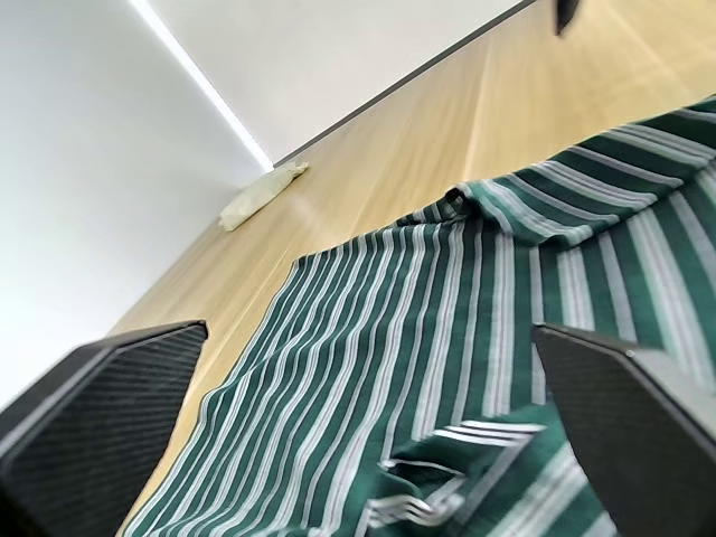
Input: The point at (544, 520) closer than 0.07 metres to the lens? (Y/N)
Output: N
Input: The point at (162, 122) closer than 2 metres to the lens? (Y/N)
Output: Y
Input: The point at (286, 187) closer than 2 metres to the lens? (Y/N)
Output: Y
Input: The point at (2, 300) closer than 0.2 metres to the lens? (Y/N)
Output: N
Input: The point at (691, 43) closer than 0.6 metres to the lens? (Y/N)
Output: Y
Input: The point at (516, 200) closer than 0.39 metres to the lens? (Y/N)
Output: Y
